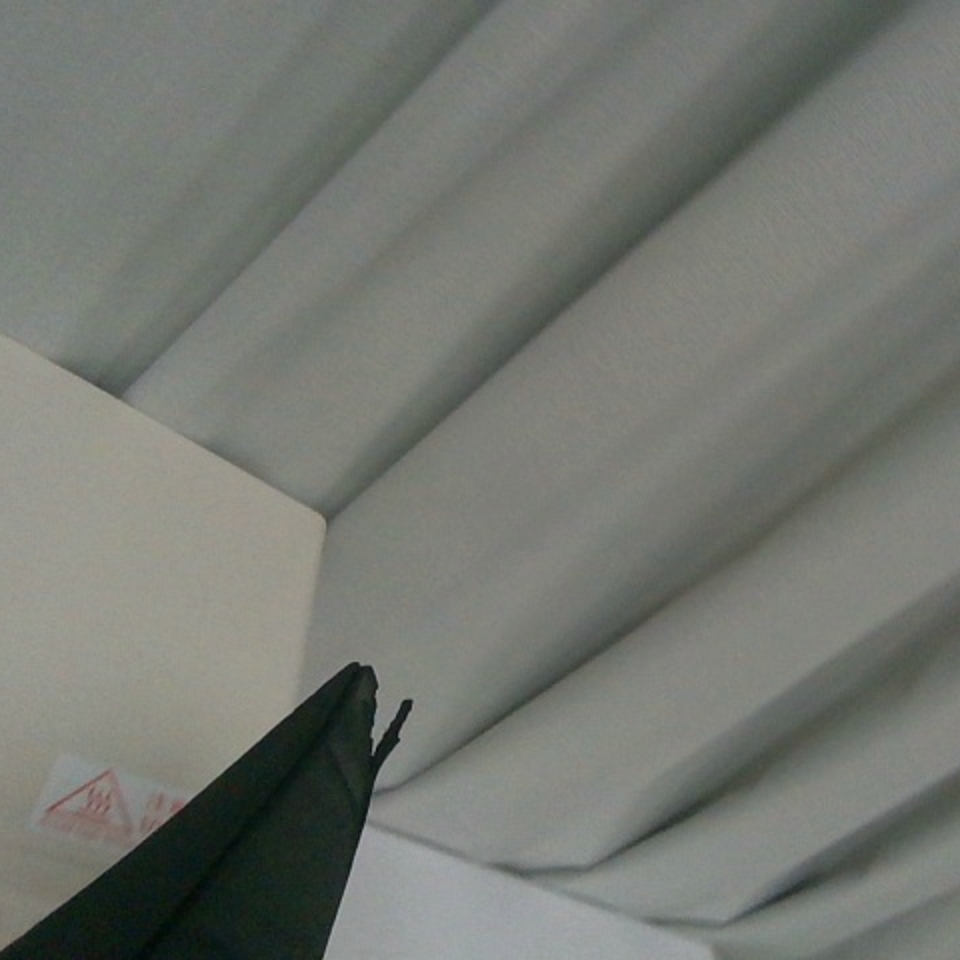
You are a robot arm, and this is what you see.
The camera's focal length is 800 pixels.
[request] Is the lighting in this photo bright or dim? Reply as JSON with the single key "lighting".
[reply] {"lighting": "dim"}
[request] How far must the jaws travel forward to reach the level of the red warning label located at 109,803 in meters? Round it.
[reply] 0.07
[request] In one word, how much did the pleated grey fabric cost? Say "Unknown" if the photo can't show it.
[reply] Unknown
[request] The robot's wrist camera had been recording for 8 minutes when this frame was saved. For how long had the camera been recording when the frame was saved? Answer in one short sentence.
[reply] It had been recording for 8 minutes.
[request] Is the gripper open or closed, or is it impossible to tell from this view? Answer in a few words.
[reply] Can't tell from this view
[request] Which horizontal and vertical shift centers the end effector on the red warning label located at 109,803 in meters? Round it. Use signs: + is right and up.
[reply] -0.14, -0.11
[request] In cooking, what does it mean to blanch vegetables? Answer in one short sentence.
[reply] It means briefly boiling them and then cooling them quickly in ice water.
